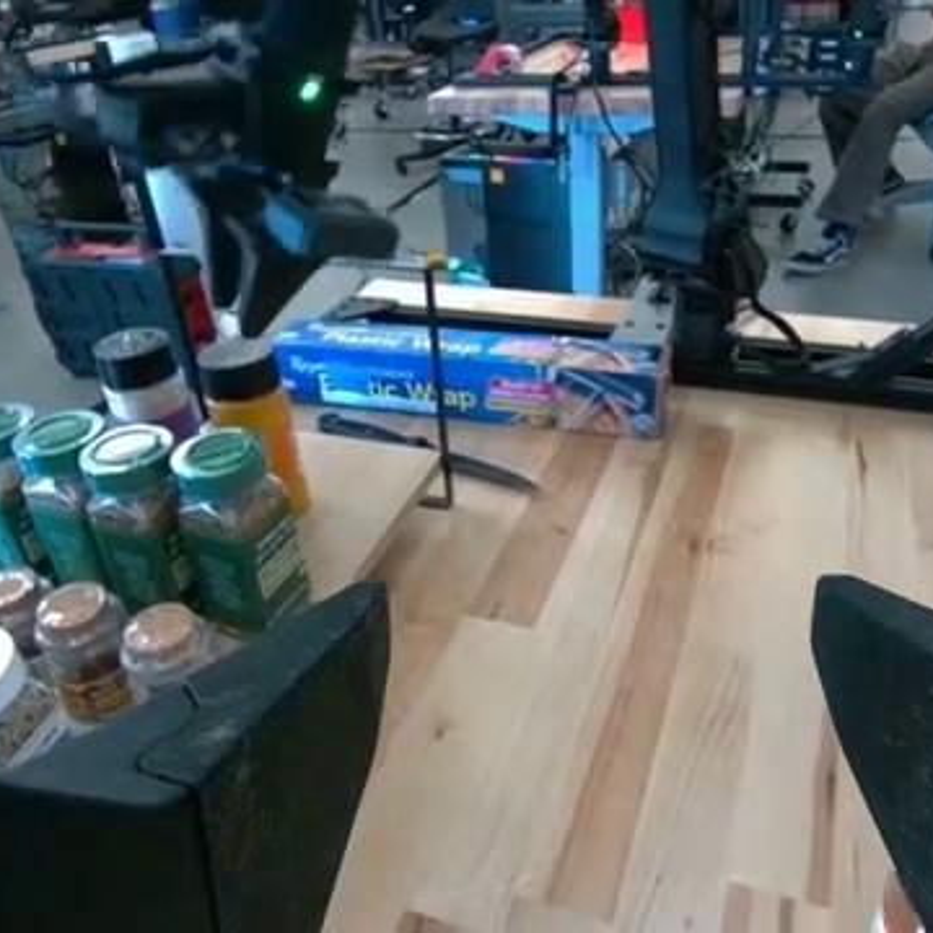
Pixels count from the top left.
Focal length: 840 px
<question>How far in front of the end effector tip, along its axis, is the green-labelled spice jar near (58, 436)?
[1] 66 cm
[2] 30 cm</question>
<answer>[2]</answer>
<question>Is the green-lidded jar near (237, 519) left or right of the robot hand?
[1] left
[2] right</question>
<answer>[1]</answer>
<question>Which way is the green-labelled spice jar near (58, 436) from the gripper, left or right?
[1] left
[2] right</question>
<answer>[1]</answer>
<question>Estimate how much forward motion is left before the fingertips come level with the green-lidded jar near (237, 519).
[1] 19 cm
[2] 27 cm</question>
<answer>[2]</answer>
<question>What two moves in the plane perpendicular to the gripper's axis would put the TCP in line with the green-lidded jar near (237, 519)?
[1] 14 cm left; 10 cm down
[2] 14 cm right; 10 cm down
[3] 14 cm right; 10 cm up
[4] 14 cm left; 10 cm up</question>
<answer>[1]</answer>
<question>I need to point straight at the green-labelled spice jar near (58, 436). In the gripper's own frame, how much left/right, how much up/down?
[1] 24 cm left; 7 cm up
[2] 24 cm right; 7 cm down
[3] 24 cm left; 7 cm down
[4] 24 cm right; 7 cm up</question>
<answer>[3]</answer>
